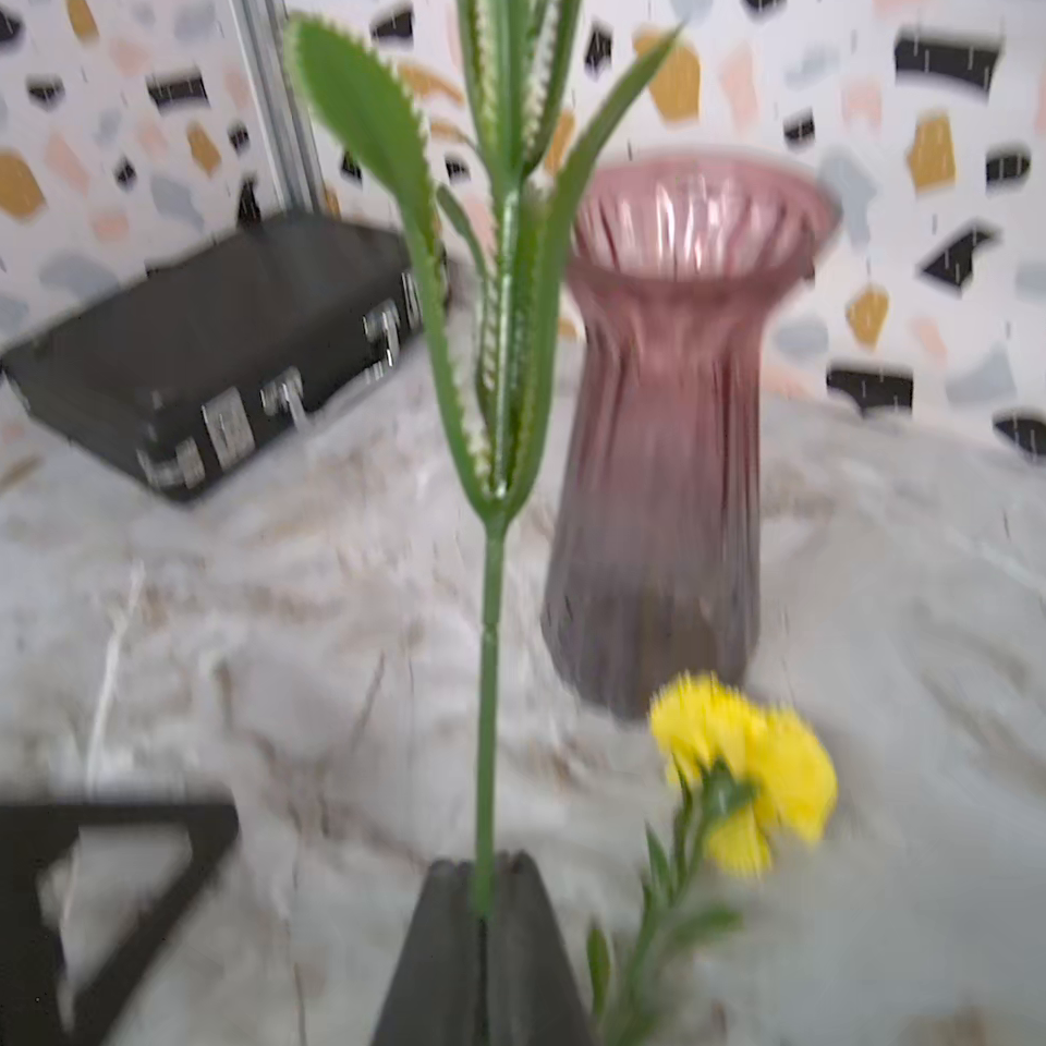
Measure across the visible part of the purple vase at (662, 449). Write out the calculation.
Real size ≈ 22.8 cm
Endpoints: (612, 710), (719, 155)
Apparent size = √((719 − 612)² + (710 − 155)²) = 565 px
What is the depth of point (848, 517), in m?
0.427
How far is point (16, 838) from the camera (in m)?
0.163
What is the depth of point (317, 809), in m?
0.329
